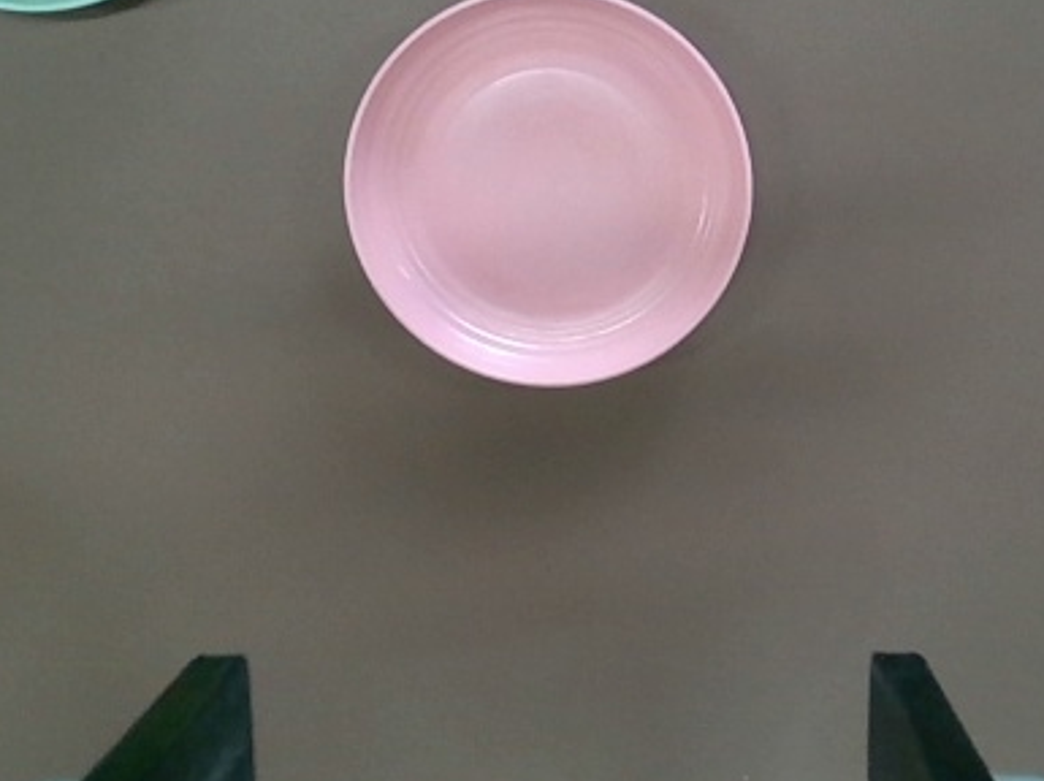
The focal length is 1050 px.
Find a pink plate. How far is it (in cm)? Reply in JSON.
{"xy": [546, 166], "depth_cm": 53.1}
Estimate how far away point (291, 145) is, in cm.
52.7
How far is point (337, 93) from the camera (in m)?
0.522
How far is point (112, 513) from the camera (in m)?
0.574
